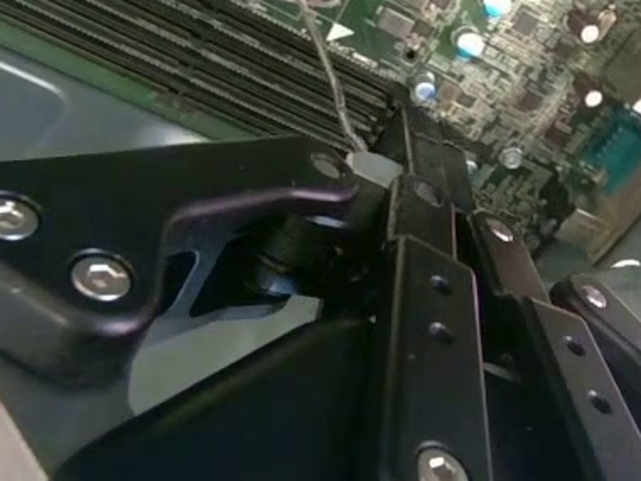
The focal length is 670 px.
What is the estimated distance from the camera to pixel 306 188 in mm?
103

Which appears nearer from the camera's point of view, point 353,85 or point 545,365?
point 545,365

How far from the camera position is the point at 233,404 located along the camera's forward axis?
70 millimetres

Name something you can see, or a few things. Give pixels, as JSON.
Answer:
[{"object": "thin wire locking lever", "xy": [324, 61]}]

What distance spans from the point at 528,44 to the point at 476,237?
110mm

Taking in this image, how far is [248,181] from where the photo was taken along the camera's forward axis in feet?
0.32

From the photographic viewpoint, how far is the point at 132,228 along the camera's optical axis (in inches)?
3.14

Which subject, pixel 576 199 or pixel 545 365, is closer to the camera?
pixel 545 365

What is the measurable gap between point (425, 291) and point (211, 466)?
1.48 inches

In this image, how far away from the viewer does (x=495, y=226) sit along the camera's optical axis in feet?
0.41

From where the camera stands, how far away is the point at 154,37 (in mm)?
206

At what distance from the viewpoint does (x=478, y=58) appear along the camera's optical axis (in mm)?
206

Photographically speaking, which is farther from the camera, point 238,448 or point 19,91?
point 19,91

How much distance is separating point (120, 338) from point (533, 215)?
19.7cm

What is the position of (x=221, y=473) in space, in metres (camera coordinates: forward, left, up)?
(0.063, 0.009, -0.021)

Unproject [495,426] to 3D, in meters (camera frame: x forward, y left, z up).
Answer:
(0.082, -0.021, -0.023)

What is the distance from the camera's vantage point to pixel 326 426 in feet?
0.24
